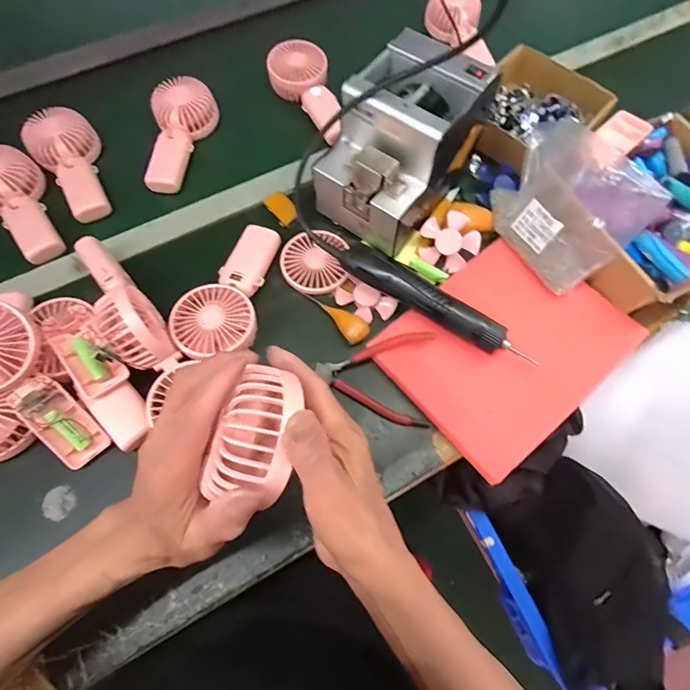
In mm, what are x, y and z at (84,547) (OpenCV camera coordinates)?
(-174, 135, 273)

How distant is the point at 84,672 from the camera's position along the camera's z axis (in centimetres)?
35.1

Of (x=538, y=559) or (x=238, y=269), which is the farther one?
(x=538, y=559)

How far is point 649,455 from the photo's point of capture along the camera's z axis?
1.962 ft

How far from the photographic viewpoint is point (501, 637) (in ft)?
2.754

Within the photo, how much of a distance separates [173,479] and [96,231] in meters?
0.454

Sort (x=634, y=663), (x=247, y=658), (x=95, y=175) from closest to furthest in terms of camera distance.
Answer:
1. (x=247, y=658)
2. (x=634, y=663)
3. (x=95, y=175)

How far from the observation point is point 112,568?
0.882ft

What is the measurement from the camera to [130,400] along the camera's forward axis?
0.423m

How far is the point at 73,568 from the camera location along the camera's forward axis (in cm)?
26.9

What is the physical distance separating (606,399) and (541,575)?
0.282 meters

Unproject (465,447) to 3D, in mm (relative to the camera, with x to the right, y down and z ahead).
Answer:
(128, 108, 430)

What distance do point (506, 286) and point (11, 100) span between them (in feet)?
2.629

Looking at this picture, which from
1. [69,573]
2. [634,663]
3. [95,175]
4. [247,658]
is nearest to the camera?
[69,573]

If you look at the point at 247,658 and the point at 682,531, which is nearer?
the point at 247,658

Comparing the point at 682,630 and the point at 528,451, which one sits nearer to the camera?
the point at 528,451

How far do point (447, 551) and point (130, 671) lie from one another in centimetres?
71.8

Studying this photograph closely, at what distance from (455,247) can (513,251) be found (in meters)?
0.068

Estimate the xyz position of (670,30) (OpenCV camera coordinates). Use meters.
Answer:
(0.525, -0.508, 0.653)

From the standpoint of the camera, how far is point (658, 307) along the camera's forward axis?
19.00 inches

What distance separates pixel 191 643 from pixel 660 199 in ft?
2.024

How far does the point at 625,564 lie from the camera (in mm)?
510

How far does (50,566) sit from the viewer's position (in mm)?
275
